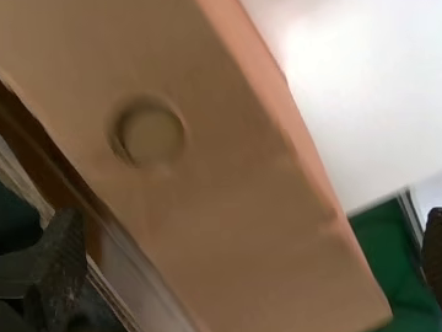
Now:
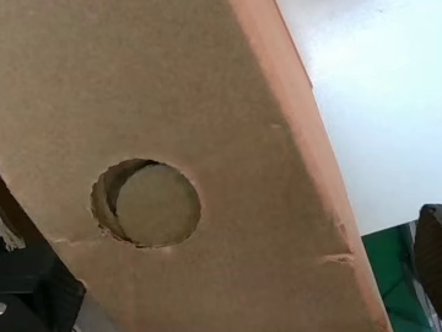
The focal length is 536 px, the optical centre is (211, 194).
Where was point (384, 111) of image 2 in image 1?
[355, 94]
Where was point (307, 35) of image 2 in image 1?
[276, 35]
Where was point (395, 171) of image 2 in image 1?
[374, 149]
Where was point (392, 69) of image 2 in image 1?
[355, 55]
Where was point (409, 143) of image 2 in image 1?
[382, 121]
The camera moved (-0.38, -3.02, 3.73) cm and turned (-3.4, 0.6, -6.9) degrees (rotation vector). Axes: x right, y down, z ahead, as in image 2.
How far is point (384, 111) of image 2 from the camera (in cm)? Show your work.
In image 1: (355, 94)
Lens distortion: small
Corrected for the turn = (355, 94) rotated by (3.4, -0.6, 6.9) degrees = (364, 79)
Parallax in y = 79 − 111 = -32 px
Pixels from centre = 79 − 194 = -115 px
Depth = (focal length × move down − pixels from centre × move ahead) / parallax = (536 × (-3.02) − (-115) × 3.73) / (-32) = (-1618.72 − (-428.95)) / (-32) = -1189.77 / (-32) = 37.2 cm
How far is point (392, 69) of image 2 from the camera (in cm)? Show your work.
In image 1: (355, 55)
Lens distortion: small
Corrected for the turn = (355, 55) rotated by (3.4, -0.6, 6.9) degrees = (369, 39)
Parallax in y = 39 − 69 = -30 px
Pixels from centre = 39 − 194 = -155 px
Depth = (focal length × move down − pixels from centre × move ahead) / parallax = (536 × (-3.02) − (-155) × 3.73) / (-30) = (-1618.72 − (-578.15)) / (-30) = -1040.57 / (-30) = 34.7 cm
